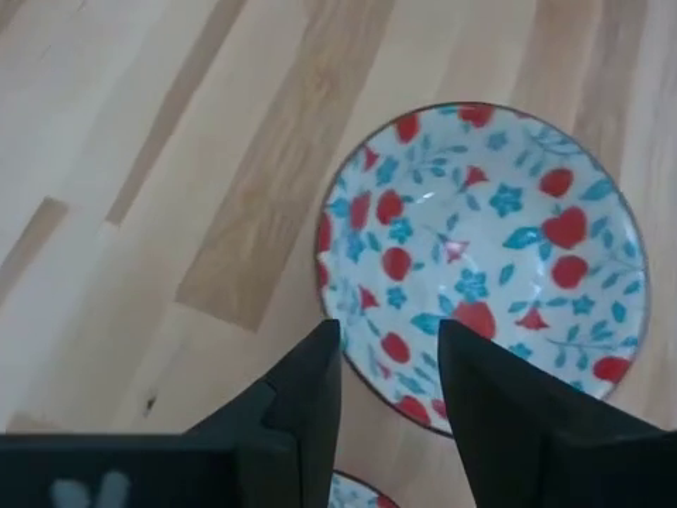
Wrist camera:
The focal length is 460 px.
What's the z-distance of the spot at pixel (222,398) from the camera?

22.4cm

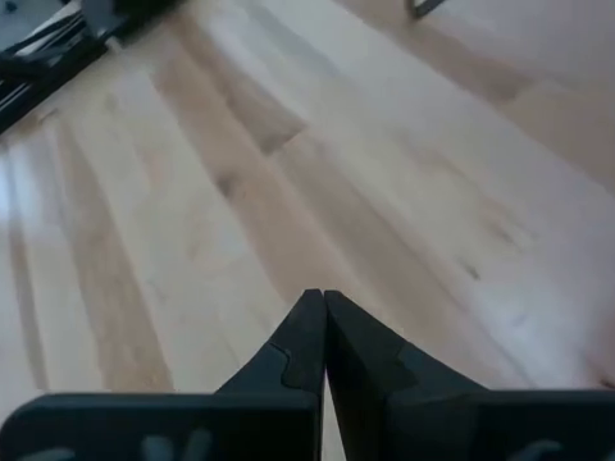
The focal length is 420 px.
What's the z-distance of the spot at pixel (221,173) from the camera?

32.1cm

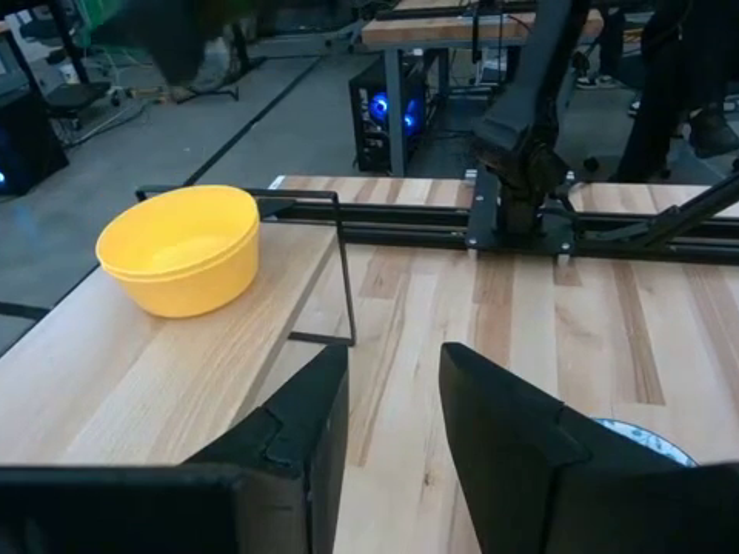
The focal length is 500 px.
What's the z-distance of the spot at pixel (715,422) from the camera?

41.7cm

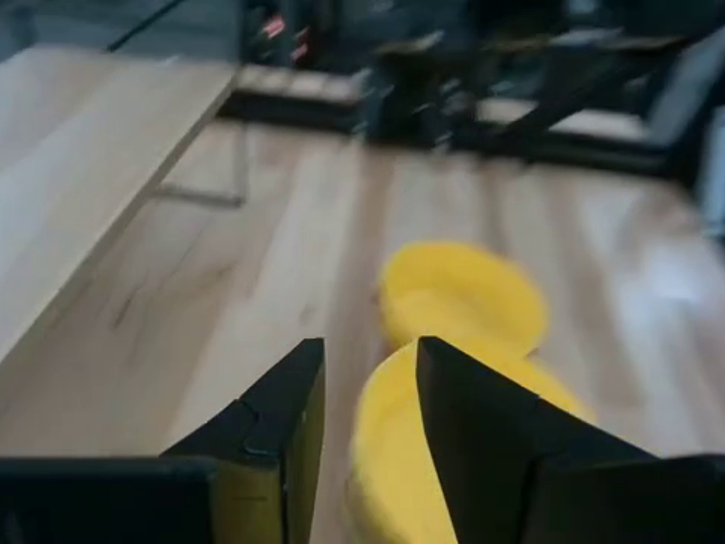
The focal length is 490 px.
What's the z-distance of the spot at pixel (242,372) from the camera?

37.3cm

